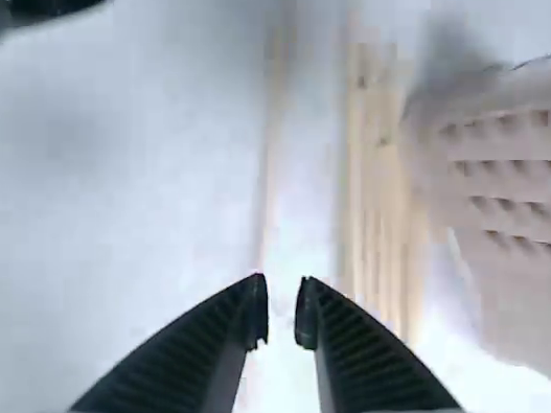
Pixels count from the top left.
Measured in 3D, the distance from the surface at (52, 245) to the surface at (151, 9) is 11.0 cm.
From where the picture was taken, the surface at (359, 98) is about 22.2 cm away.
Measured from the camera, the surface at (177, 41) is 20.8 cm away.
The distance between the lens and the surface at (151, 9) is 20.5 cm.
